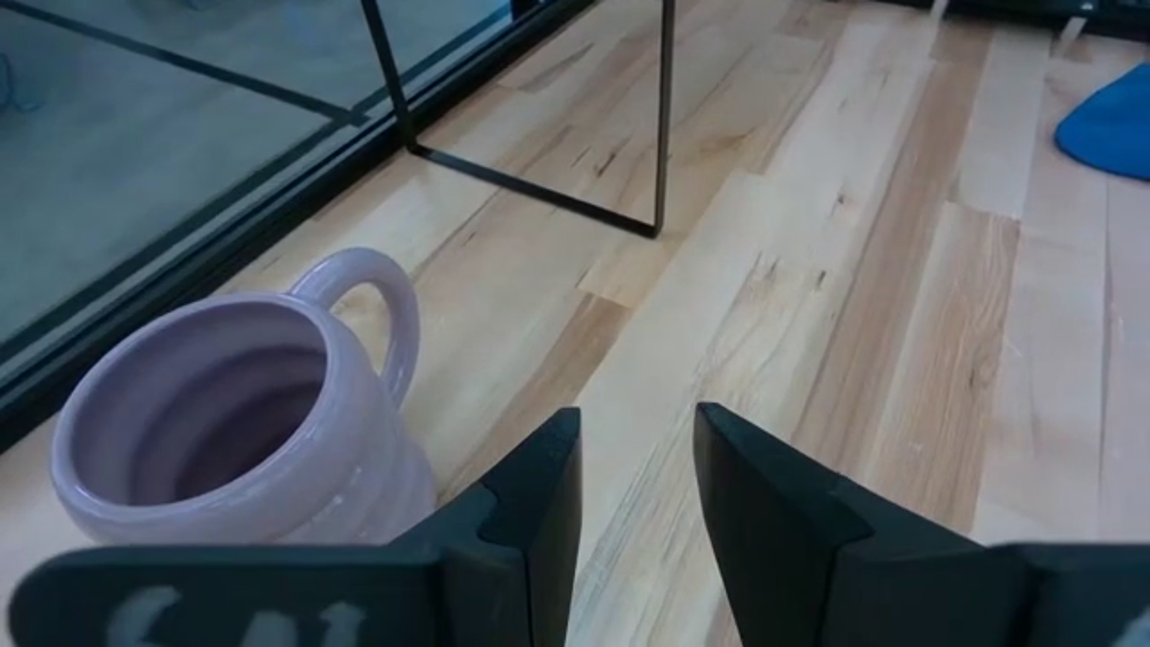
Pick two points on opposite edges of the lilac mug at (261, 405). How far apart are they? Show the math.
Physical size ≈ 12.3 cm
Edges: (57, 426), (407, 391)
Apparent size = √((407 - 57)² + (426 - 391)²) = 352 px
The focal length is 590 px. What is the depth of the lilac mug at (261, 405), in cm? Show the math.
Depth = focal length × physical size / apparent size = 590 × 12.3 / 352 = 20.6 cm
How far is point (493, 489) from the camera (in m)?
0.071
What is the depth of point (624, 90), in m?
0.473
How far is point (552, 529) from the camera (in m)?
0.071
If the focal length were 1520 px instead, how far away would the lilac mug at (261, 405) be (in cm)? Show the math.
Depth = focal length × physical size / apparent size = 1520 × 12.3 / 352 = 53.1 cm
